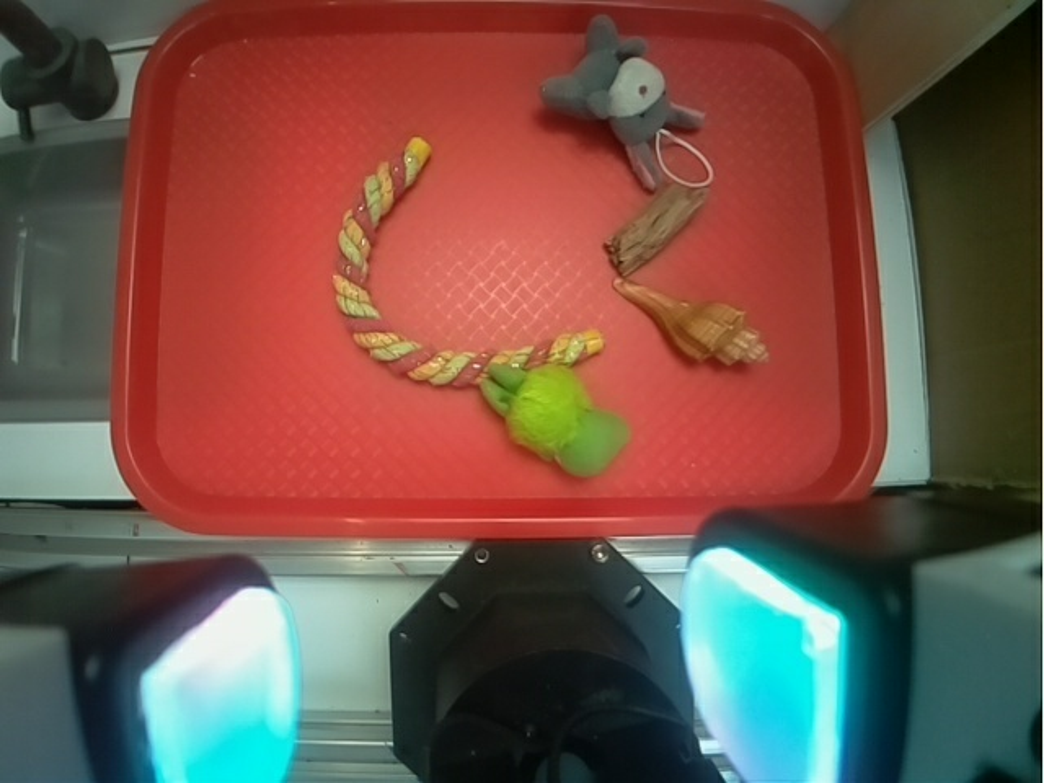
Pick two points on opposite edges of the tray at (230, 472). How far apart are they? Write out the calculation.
Physical span ~ 41.4 cm
Opposite edges: (119, 269), (873, 269)
Span in pixels = 873 - 119 = 754 px
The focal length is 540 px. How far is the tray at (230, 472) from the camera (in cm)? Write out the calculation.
Distance = focal length * physical span / span in pixels = 540 * 41.4 / 754 = 29.6 cm
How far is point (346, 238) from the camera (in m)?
0.276
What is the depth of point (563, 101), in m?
0.274
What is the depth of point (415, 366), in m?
0.277
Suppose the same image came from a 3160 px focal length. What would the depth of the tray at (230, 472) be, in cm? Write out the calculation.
Distance = focal length * physical span / span in pixels = 3160 * 41.4 / 754 = 173.5 cm
